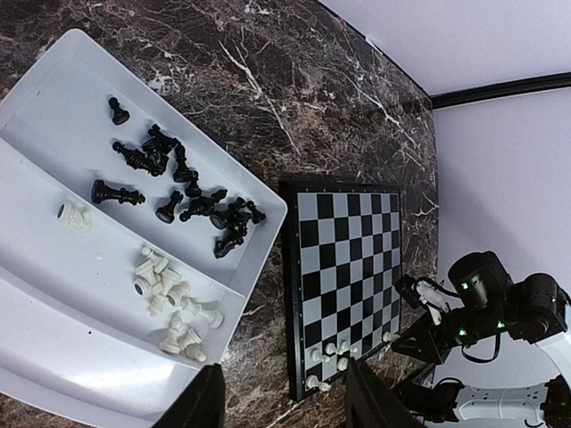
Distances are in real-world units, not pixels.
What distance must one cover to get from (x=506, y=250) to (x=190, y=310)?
29.85 inches

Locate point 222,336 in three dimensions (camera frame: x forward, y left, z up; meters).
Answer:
(0.267, 0.051, -0.113)

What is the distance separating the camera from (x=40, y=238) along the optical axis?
0.189 metres

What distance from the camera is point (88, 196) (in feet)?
0.712

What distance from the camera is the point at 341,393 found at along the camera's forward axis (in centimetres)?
43.2

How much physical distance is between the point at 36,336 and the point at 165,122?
216mm

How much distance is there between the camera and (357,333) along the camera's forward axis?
428 millimetres

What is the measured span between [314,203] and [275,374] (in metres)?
0.216

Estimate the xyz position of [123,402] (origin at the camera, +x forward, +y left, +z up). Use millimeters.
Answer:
(221, 142, -172)

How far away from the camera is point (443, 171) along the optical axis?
781mm

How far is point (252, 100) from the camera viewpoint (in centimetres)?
33.3

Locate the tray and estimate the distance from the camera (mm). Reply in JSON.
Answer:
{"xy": [53, 294], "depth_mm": 193}

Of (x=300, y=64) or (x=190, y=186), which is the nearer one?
(x=190, y=186)

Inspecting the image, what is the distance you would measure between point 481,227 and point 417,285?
1.396 feet

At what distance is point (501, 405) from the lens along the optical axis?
0.377 meters

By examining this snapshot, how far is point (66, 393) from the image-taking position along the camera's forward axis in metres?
0.187

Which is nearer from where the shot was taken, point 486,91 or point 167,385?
point 167,385

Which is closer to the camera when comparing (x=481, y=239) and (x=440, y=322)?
(x=440, y=322)
